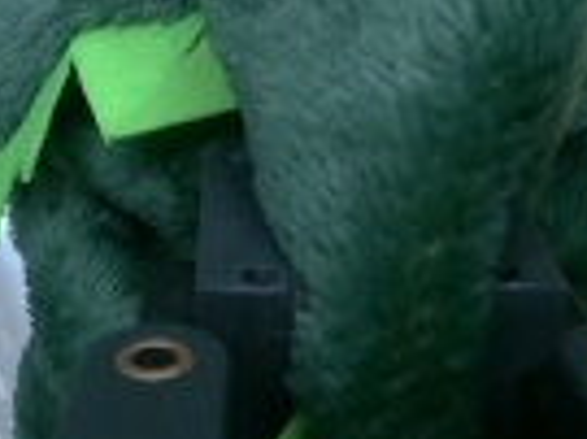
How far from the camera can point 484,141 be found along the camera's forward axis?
0.079 m

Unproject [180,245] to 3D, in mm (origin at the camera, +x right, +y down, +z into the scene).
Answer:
(-13, 3, 109)

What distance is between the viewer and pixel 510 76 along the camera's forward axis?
7.8 cm

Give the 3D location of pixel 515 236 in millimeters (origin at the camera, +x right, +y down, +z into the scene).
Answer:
(20, 1, 88)

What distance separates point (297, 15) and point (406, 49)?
0.012m

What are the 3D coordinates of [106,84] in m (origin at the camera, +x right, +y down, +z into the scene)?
(-0.021, -0.015, 0.105)

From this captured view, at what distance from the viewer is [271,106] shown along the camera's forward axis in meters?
0.086

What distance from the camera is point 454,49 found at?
0.251 ft

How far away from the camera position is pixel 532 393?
0.269 feet

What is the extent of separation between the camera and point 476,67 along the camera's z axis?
0.077m

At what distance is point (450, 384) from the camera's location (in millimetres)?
81

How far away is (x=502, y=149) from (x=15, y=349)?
0.716ft

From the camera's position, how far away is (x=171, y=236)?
10.9cm

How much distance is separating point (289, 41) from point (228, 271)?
0.021 meters

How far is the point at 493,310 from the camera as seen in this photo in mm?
82
